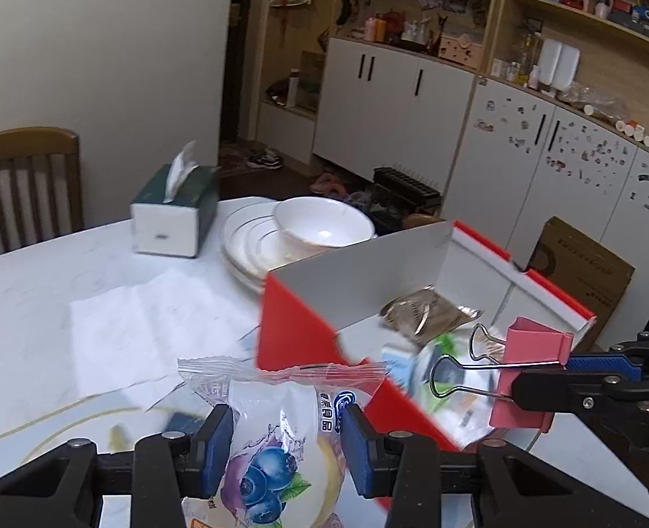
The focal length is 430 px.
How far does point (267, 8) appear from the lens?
2.647m

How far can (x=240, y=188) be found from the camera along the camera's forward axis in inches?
102.57

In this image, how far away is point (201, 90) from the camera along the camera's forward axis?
1.235 m

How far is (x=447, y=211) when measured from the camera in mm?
2163

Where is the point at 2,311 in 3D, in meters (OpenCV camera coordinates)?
(-0.365, 0.044, 0.388)

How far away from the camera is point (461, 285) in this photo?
1.735ft

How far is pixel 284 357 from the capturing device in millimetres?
355

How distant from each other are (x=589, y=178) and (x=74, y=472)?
197.0 cm

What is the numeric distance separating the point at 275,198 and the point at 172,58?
1.475 metres

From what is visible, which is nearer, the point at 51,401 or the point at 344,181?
the point at 51,401

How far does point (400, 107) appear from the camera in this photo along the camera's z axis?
2192mm

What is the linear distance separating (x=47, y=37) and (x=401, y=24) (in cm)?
211.4

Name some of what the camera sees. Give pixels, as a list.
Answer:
- clear blueberry snack packet [274,446]

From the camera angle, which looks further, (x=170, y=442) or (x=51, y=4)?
(x=51, y=4)

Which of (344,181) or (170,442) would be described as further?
(344,181)

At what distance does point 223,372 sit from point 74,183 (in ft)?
3.424

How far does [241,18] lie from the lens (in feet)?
8.942

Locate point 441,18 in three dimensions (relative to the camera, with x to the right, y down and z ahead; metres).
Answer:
(0.703, -1.443, 2.155)
